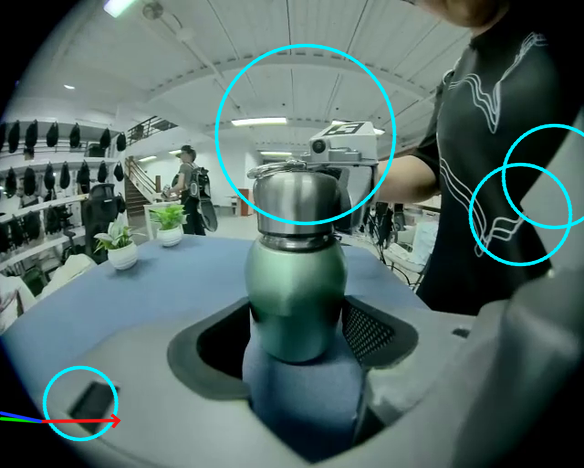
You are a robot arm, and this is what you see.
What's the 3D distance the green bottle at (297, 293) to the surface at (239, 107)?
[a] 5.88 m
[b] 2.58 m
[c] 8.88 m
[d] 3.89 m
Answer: d
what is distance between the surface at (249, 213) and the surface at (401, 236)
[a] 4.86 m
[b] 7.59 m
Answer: a
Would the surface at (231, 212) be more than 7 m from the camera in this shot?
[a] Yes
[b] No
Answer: b
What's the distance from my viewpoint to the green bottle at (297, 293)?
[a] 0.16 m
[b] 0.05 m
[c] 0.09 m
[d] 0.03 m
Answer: c
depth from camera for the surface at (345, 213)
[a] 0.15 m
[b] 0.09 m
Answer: b
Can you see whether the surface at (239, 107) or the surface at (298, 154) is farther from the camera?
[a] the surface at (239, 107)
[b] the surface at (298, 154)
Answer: b
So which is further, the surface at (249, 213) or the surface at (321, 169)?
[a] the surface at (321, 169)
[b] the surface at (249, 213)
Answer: b
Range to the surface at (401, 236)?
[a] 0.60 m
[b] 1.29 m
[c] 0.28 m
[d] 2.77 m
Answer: b
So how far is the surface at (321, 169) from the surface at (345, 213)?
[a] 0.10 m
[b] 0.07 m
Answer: a
